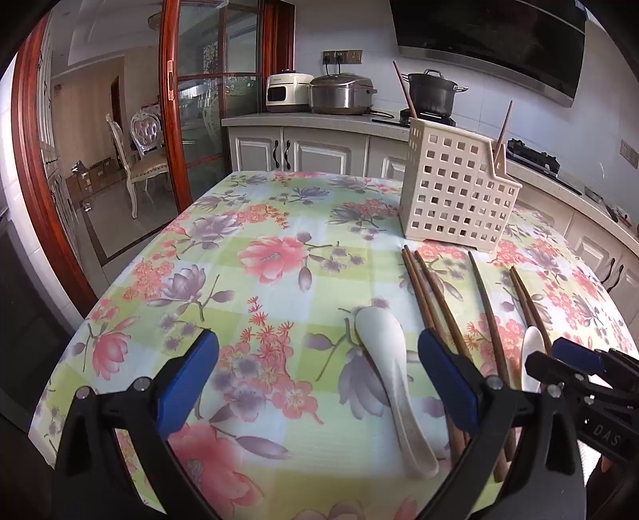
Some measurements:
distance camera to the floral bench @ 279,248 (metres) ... 0.278
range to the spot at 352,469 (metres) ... 0.107
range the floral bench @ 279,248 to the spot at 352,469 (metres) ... 0.230
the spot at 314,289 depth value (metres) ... 0.228
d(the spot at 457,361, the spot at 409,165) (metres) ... 0.271
